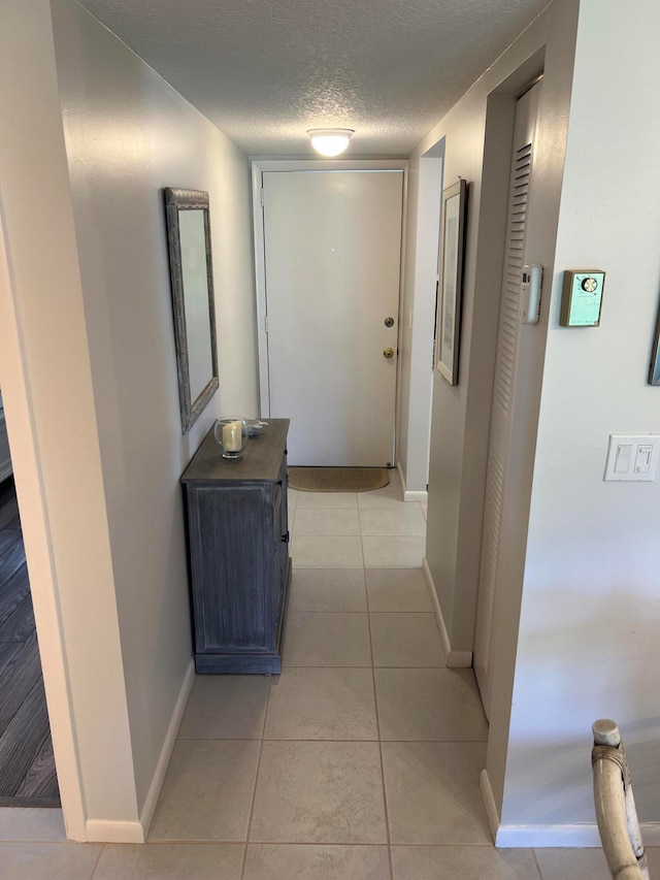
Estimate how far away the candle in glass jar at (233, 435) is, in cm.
244.1
